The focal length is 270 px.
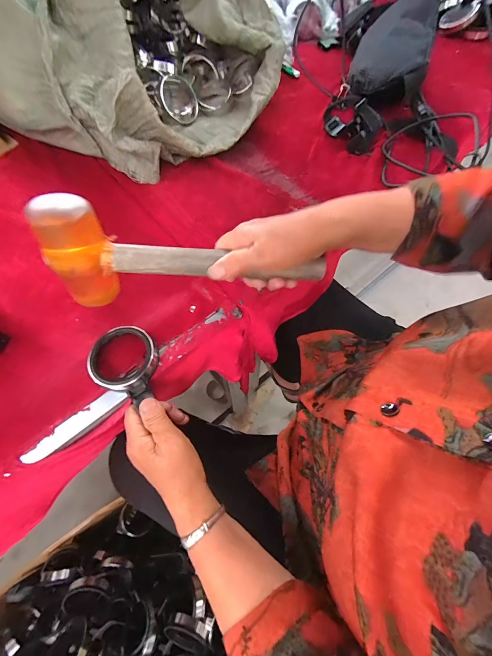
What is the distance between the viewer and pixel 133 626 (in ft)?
1.47

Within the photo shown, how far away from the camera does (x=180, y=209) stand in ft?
1.34

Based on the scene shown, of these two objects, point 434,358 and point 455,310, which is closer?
point 434,358

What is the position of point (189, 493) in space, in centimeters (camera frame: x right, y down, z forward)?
(-5.3, 15.3, 25.3)

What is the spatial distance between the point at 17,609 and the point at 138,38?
1146mm

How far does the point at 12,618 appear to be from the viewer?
508 millimetres

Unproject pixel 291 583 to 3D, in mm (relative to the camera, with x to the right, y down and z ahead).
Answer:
(40, 226, 242)

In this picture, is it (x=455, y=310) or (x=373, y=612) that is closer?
(x=373, y=612)

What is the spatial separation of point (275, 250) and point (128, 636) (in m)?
0.64

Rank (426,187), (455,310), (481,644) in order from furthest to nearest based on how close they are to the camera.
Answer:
(426,187)
(455,310)
(481,644)

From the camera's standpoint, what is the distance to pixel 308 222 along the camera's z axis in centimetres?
25.0

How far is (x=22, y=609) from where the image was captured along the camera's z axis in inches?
20.54

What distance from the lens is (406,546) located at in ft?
0.54

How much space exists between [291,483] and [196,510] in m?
0.14

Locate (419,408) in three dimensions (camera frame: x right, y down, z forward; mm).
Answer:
(124, 57, 196)

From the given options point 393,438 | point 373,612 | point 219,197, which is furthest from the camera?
point 219,197

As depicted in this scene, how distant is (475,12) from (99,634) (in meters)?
1.42

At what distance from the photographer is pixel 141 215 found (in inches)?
16.50

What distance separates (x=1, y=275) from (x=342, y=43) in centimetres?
82.8

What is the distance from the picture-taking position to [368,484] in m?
0.18

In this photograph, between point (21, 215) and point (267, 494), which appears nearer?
point (267, 494)

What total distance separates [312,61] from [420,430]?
819mm

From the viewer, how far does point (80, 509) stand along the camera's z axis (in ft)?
3.06
